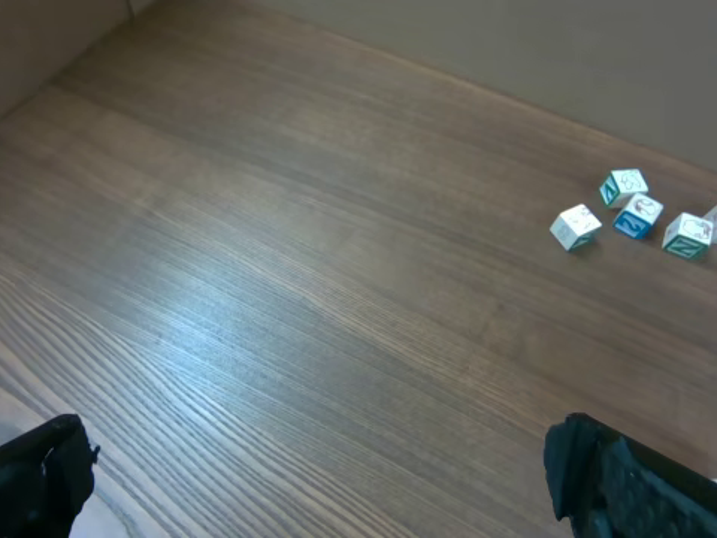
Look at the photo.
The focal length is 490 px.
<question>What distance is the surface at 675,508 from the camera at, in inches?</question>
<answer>~2.6 in.</answer>
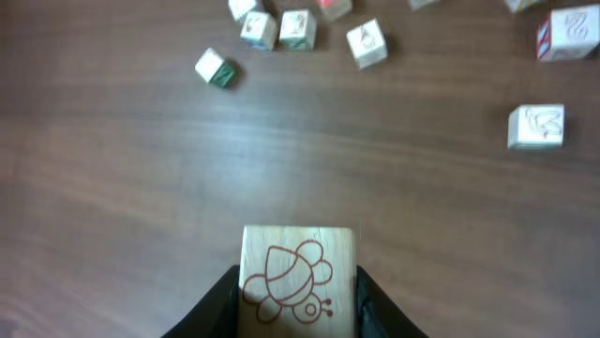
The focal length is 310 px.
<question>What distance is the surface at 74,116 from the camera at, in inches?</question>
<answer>~19.2 in.</answer>
